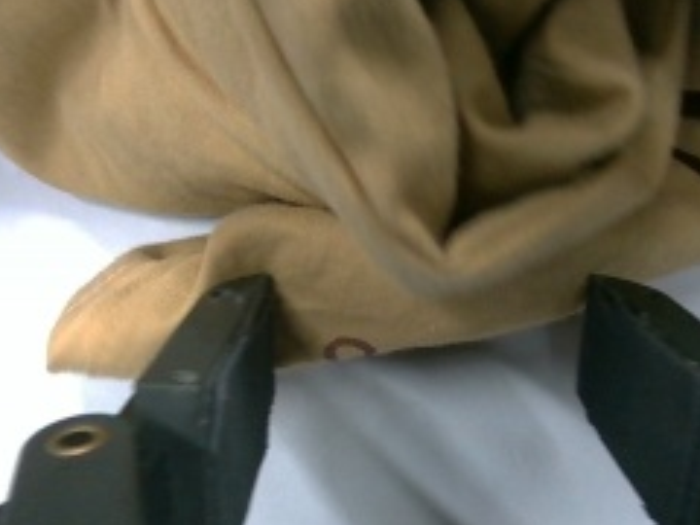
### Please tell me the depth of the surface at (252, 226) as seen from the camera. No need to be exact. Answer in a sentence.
The depth of the surface at (252, 226) is 10 centimetres.

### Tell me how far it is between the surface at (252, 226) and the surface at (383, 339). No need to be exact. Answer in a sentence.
The distance separating the surface at (252, 226) and the surface at (383, 339) is roughly 3 centimetres.

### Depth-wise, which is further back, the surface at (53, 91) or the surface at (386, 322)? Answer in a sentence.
Depth comparison of the surface at (53, 91) and the surface at (386, 322): the farther is the surface at (53, 91).

